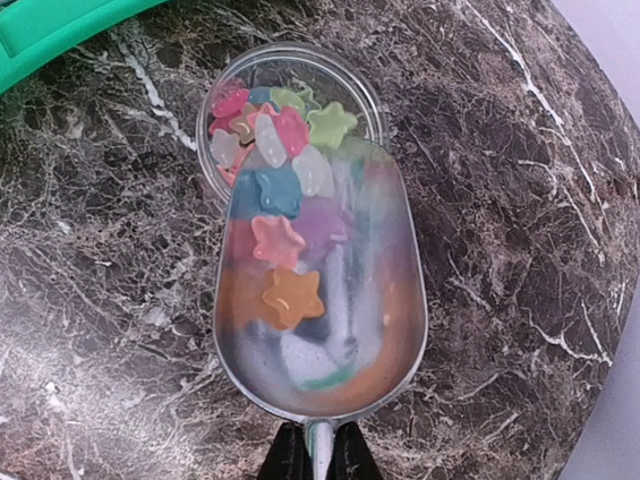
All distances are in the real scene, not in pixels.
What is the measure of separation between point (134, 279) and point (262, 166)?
0.109 metres

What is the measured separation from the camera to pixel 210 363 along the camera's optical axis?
199 mm

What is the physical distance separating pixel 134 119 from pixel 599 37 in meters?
0.497

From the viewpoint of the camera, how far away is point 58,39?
110 mm

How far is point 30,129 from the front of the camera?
0.166m

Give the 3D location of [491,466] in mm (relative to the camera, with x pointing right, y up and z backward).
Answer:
(147, -194, -271)

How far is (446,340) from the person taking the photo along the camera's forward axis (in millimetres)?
252

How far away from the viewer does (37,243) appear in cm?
16.8

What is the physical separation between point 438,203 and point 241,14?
0.177 m

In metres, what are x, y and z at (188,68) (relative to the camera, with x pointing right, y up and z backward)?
(-0.074, 0.097, -0.197)

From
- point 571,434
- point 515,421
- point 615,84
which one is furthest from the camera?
point 615,84

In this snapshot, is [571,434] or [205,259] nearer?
[205,259]

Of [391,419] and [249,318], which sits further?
[391,419]

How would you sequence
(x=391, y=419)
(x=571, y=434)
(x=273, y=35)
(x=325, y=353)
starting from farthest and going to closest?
(x=571, y=434), (x=391, y=419), (x=273, y=35), (x=325, y=353)

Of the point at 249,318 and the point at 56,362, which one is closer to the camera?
the point at 249,318

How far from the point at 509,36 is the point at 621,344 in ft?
1.181

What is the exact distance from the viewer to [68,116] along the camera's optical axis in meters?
0.174

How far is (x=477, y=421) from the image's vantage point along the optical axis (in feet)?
0.864

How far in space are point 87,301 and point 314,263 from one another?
0.139m

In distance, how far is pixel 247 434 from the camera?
204 millimetres

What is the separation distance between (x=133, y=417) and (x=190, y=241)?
0.104 metres

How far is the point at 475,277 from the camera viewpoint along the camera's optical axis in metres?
0.262

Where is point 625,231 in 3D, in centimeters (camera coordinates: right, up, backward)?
(35.1, 1.0, -35.0)
